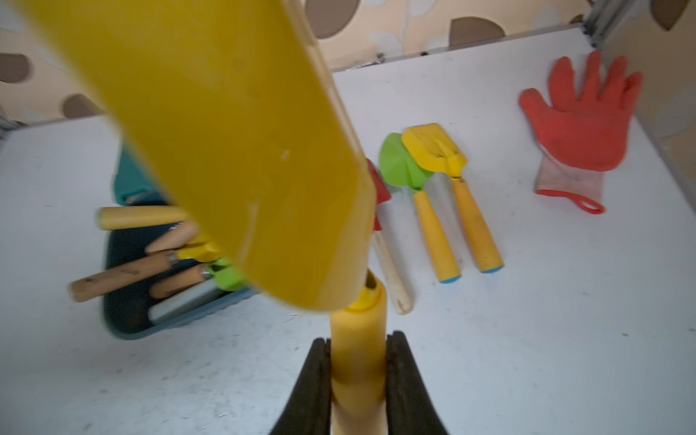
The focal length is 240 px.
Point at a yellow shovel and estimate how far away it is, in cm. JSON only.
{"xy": [433, 150], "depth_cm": 32.1}
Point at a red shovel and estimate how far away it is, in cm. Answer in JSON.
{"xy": [402, 299], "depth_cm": 27.4}
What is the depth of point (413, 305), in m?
0.278
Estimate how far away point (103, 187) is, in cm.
43.2
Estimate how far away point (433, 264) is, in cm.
27.7
